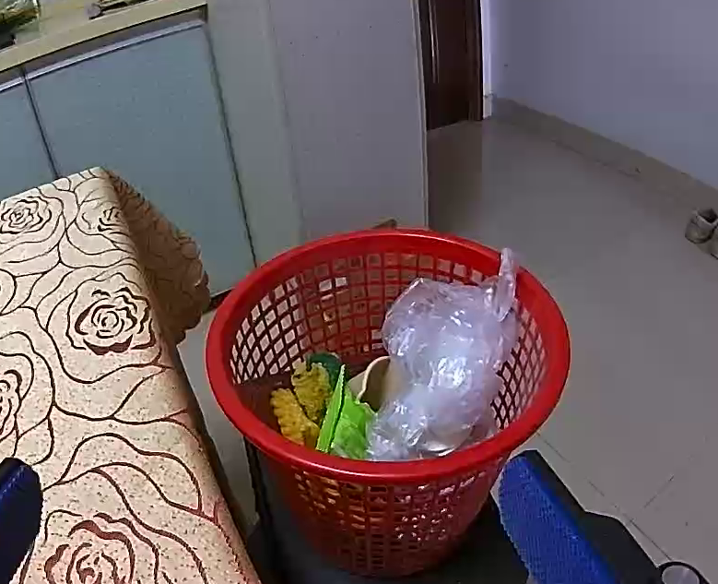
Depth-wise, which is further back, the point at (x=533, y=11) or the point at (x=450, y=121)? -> the point at (x=450, y=121)
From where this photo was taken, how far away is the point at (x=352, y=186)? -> approximately 1.1 m
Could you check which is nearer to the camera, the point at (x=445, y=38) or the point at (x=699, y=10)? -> the point at (x=699, y=10)
